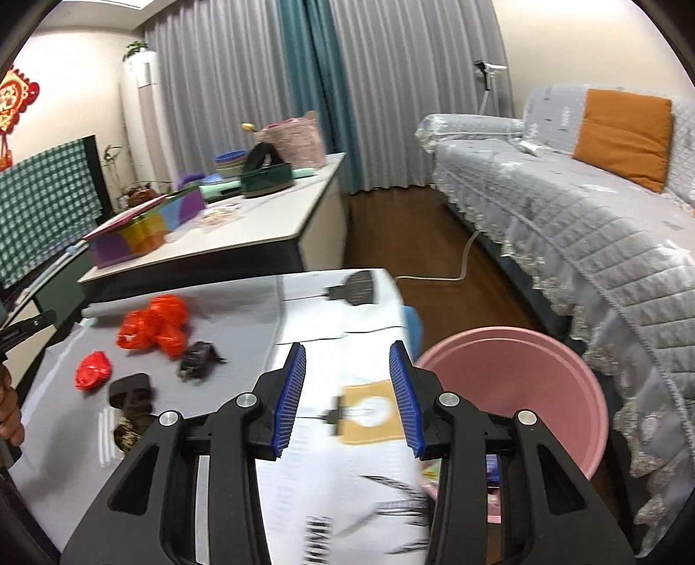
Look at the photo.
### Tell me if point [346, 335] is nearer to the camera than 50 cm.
Yes.

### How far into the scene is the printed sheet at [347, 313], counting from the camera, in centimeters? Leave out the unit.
31.2

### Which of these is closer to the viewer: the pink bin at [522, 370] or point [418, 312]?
pink bin at [522, 370]

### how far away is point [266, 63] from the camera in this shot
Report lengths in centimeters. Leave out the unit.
152.7

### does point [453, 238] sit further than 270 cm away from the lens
No.

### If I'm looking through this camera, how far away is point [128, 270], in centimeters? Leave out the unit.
37.3

